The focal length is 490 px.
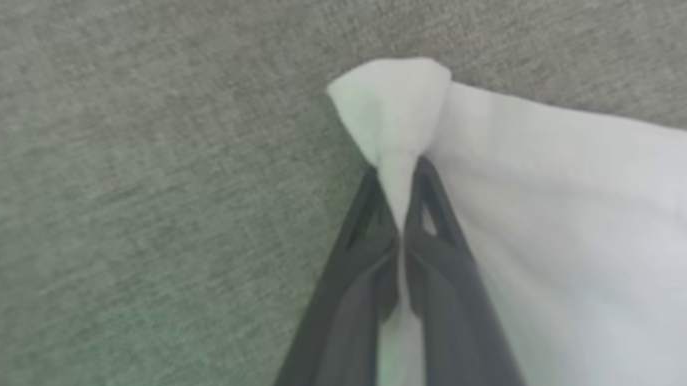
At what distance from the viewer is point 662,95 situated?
87mm

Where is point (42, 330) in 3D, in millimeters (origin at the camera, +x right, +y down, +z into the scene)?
(-51, 23, 96)

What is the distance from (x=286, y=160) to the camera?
0.089m

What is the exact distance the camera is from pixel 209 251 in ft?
0.303

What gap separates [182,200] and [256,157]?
0.57 inches

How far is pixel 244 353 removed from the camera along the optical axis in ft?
0.315

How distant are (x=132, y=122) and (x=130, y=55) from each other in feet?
0.037

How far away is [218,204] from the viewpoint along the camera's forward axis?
9.1cm

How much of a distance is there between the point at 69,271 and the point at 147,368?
0.071ft

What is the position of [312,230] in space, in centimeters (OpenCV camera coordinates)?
(-0.5, 0.6, 9.2)

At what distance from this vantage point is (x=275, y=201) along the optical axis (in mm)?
91

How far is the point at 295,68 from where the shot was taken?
0.284ft

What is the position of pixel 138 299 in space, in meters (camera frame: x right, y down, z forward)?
(-0.035, 0.018, 0.094)

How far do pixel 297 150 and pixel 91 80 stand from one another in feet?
0.117

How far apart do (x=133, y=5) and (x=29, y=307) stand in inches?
2.15

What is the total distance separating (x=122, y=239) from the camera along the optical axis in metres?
0.092

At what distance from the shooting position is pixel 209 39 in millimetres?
86

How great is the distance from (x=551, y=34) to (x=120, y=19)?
7.5cm
